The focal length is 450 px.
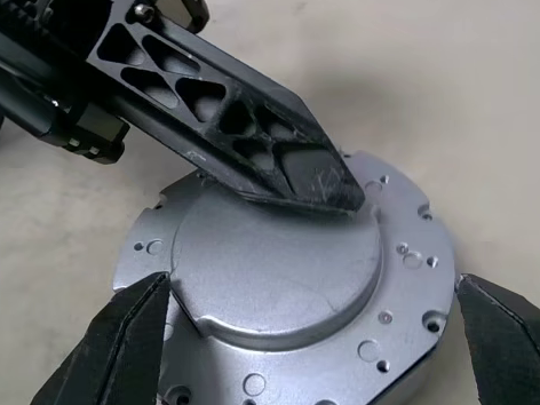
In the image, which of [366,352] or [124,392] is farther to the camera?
[366,352]

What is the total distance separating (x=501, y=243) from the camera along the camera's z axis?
0.15m

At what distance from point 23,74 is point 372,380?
0.10 meters

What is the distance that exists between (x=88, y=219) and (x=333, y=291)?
123 millimetres

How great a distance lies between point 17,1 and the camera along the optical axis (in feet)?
0.33

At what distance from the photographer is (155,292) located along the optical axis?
0.09 metres

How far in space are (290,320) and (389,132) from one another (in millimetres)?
115

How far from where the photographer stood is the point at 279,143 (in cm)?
10.2

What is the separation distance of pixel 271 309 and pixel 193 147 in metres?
0.04

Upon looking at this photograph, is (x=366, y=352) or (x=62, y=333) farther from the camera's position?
(x=62, y=333)

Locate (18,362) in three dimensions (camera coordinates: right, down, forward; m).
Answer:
(-0.084, 0.053, 0.146)

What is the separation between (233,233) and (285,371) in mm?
37

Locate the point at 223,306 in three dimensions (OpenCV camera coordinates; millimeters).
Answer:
(-11, 24, 105)

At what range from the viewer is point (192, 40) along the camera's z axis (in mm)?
103

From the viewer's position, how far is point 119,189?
0.638 ft

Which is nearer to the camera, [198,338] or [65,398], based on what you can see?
[65,398]

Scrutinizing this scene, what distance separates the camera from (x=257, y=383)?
3.85 inches

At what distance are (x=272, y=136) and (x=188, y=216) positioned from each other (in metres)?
0.04

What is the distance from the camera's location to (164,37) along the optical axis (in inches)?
4.02

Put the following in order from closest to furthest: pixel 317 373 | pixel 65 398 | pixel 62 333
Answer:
pixel 65 398
pixel 317 373
pixel 62 333

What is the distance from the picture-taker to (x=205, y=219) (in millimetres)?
121

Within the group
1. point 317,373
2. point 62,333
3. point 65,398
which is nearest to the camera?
point 65,398

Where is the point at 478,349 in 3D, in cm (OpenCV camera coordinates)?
(4.1, 2.9, 8.8)
